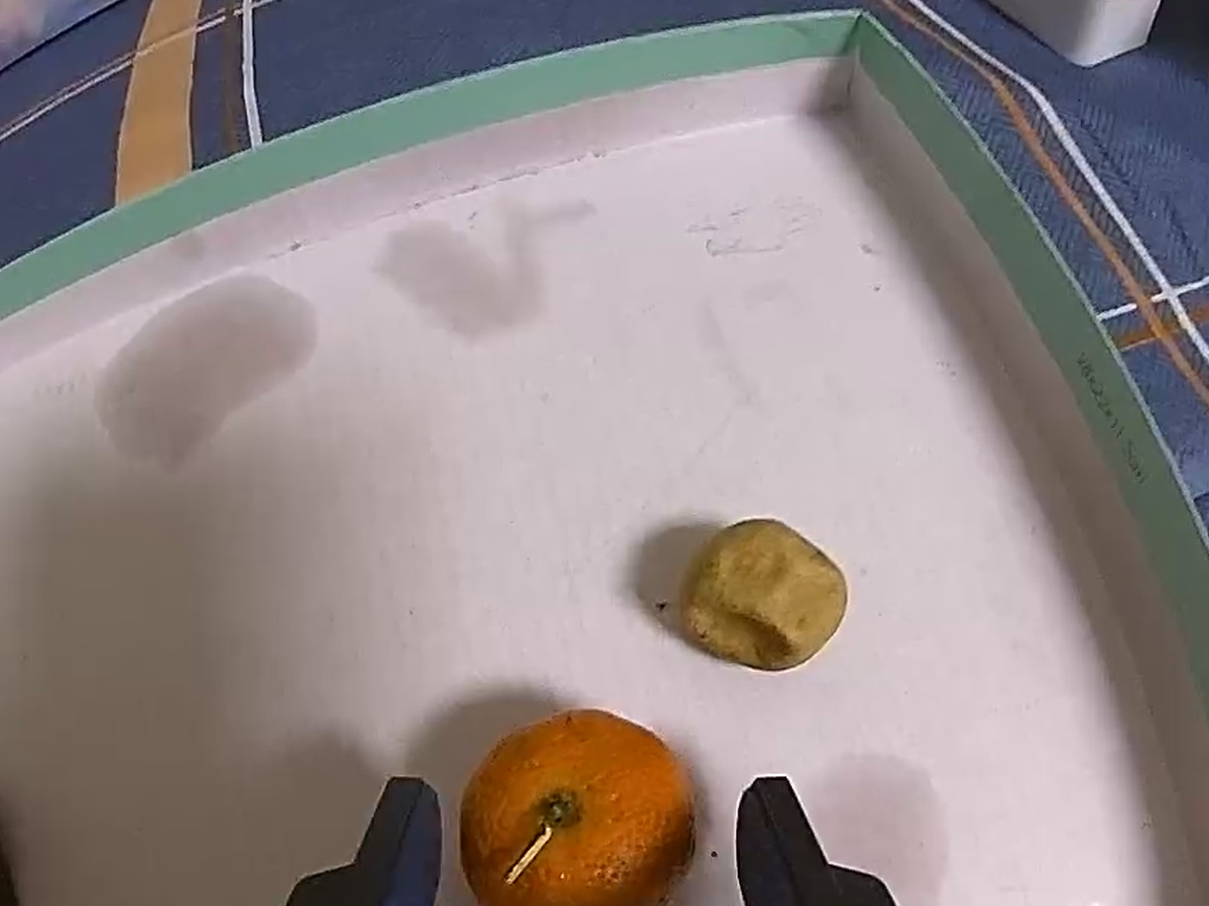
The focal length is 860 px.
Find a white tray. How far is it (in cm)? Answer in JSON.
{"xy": [342, 457], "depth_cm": 16.8}
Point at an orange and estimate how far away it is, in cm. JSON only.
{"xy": [582, 803], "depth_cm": 11.3}
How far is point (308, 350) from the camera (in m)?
0.178
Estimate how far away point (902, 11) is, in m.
0.201
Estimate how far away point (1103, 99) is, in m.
0.183
